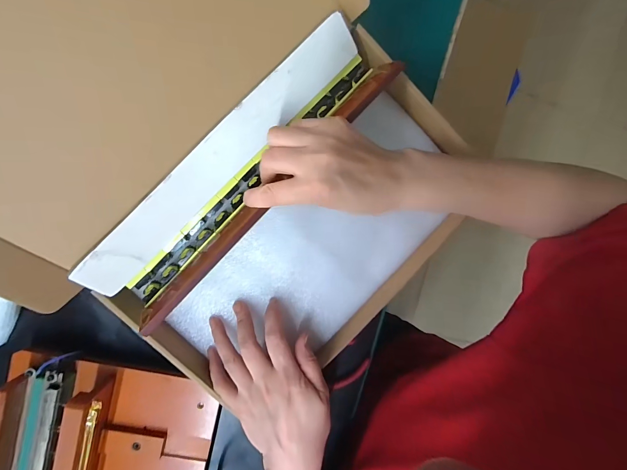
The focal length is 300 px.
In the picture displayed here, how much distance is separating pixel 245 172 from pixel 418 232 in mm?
190

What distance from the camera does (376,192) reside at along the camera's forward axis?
0.814 feet

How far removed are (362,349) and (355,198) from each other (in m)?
0.196

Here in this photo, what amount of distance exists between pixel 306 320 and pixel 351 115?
0.211m

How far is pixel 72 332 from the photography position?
0.317m

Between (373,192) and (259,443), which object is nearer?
(373,192)

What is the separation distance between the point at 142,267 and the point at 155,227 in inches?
1.69

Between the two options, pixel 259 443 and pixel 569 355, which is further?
pixel 259 443

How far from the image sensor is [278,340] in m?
0.279

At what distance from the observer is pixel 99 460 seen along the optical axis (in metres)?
0.301

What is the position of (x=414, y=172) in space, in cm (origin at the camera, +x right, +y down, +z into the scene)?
(8.5, -5.2, 24.8)

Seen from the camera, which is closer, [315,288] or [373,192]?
[373,192]

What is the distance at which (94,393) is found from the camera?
26.9cm

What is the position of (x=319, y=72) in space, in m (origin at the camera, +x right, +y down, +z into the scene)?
(0.005, -0.149, 0.273)

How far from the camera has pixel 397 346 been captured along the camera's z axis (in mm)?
557

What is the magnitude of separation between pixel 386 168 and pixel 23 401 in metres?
0.382

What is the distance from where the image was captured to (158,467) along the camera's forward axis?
1.030 feet

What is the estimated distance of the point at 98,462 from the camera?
0.981 ft

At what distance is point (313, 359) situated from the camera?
0.949 ft

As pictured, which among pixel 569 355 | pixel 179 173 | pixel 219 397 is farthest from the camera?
pixel 219 397

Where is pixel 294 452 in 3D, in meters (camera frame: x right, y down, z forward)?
(-0.017, 0.194, 0.266)

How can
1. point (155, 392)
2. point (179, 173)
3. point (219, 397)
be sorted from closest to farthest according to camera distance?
point (179, 173), point (219, 397), point (155, 392)

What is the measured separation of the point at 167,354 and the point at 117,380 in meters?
0.068
